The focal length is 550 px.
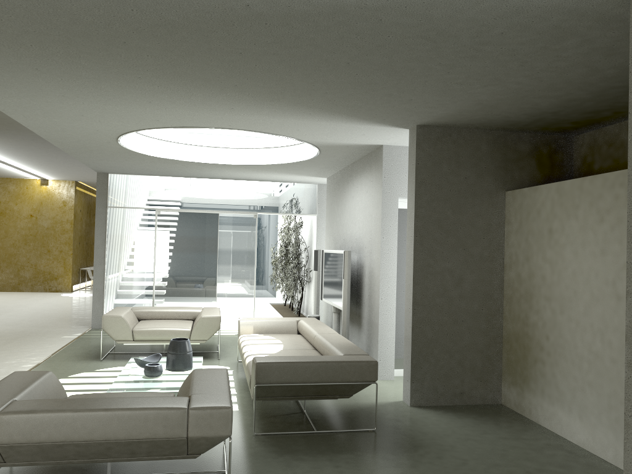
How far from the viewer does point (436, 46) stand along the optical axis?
3.25 meters

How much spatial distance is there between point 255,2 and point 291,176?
664 cm

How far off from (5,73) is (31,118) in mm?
1563

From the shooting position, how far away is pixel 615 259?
3934 mm

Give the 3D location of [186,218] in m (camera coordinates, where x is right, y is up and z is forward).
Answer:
(-2.31, 0.33, 9.72)

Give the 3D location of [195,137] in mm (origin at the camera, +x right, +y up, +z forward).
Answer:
(-1665, 1375, 7552)

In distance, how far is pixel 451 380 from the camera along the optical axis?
17.4ft

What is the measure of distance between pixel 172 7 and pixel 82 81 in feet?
5.56

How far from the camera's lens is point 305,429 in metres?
4.47

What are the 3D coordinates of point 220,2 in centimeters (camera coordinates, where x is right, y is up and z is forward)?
(-48, 117, 275)

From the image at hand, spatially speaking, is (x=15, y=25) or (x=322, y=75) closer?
(x=15, y=25)

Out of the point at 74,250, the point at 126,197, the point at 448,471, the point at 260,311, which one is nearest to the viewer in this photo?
the point at 448,471

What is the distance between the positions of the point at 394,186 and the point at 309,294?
481 centimetres

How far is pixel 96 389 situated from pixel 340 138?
3645 millimetres

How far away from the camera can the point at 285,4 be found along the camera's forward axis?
274 cm

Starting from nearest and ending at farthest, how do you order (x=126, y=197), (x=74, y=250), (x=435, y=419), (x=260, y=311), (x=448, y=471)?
(x=448, y=471)
(x=435, y=419)
(x=126, y=197)
(x=260, y=311)
(x=74, y=250)

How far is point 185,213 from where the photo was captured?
972 cm

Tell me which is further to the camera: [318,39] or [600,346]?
[600,346]

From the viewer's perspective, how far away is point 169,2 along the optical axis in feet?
9.03

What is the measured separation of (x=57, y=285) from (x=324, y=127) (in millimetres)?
13232

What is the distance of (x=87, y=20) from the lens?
3012 mm

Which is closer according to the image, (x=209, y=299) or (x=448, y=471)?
(x=448, y=471)

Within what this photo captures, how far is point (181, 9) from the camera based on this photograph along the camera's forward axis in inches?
112
